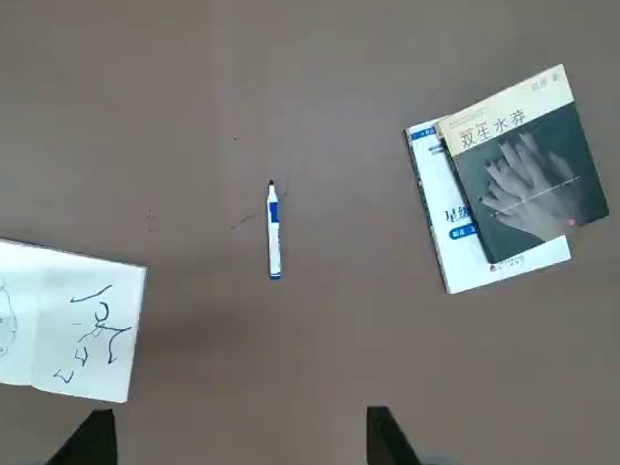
| the marker near column 274, row 231 along-axis distance ahead of gripper (cm) | 44.6 |
| required lateral move for the marker near column 274, row 231 | right |
